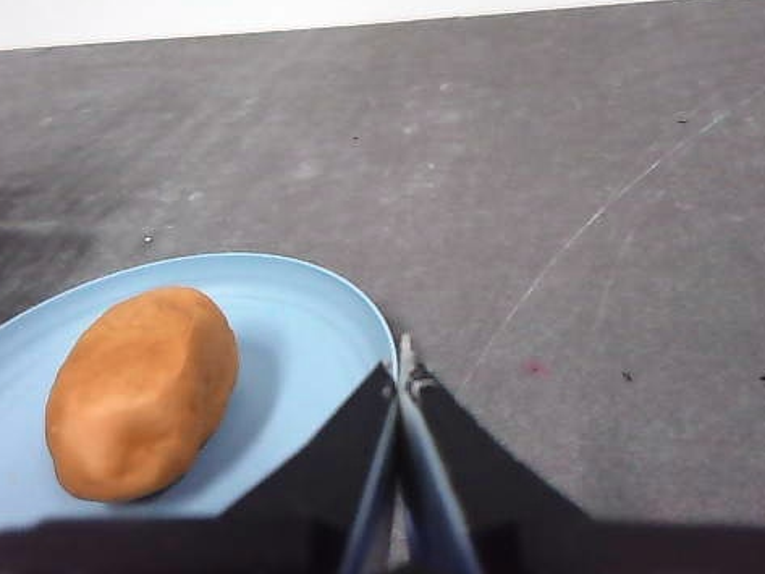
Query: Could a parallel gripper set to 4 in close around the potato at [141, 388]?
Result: Yes.
